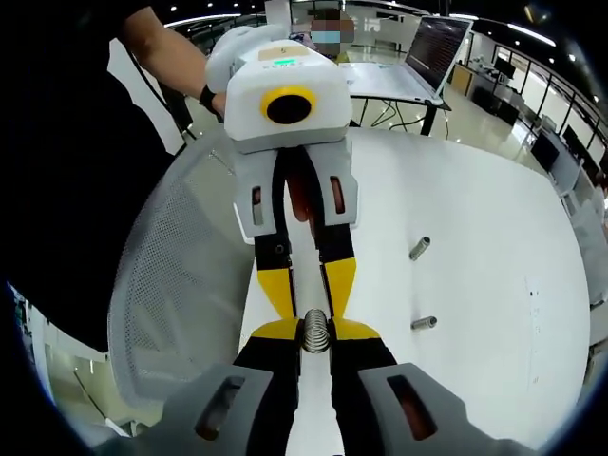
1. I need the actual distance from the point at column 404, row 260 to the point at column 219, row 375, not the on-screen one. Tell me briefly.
Around 30.8cm, point to point.
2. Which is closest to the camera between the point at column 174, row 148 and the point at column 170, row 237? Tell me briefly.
The point at column 170, row 237 is closer.
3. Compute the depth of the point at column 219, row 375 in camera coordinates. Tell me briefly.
Its depth is about 5.0cm.
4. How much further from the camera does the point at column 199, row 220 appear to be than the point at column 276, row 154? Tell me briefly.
Looks like 16.7cm.
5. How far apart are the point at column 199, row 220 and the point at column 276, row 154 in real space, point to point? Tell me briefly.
~23.6cm
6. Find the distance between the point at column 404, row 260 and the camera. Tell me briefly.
It's roughly 30.0cm from the lens.
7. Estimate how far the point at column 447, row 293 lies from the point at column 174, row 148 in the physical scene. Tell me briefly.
It's about 262.6cm.
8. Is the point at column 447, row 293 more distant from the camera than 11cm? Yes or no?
yes
